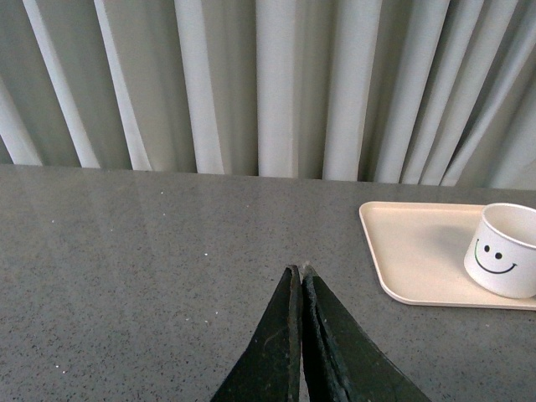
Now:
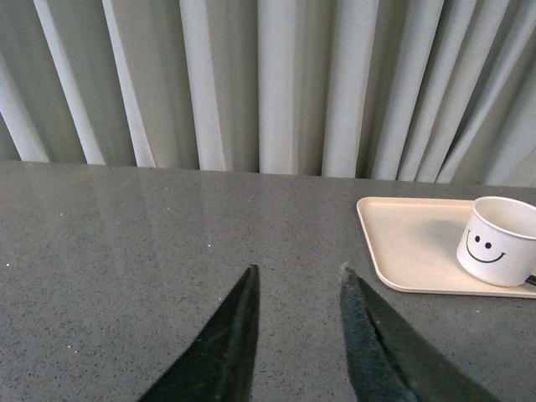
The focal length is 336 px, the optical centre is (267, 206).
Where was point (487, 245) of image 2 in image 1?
[498, 256]
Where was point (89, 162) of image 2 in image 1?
[83, 166]
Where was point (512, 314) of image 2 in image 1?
[525, 328]
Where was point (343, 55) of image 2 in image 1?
[345, 54]
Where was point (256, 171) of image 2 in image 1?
[255, 174]
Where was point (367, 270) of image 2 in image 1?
[370, 281]
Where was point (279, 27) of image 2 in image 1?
[278, 25]
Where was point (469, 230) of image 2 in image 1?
[478, 239]
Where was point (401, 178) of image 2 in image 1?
[405, 181]
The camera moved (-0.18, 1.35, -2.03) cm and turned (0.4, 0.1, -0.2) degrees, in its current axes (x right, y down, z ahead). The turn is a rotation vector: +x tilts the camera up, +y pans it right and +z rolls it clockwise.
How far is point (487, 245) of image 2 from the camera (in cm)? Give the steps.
In image 1: (498, 256)
Lens distortion: small
With the camera's turn undone = (498, 256) rotated by (-0.4, -0.1, 0.2) degrees = (497, 259)
Shift in y = 259 - 245 = 14 px
Pixels from centre = 259 - 206 = 53 px
Depth = (focal length * move down - pixels from centre * move ahead) / shift = (336 * 1.35 - 53 * (-2.03)) / 14 = (453.6 - (-107.59)) / 14 = 561.19 / 14 = 40.1 cm
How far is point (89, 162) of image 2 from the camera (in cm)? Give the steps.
In image 1: (83, 166)
Lens distortion: small
With the camera's turn undone = (83, 166) rotated by (-0.4, -0.1, 0.2) degrees = (83, 168)
Shift in x = 83 - 89 = -6 px, too small to triangulate
Depth ≈ 73.8 cm
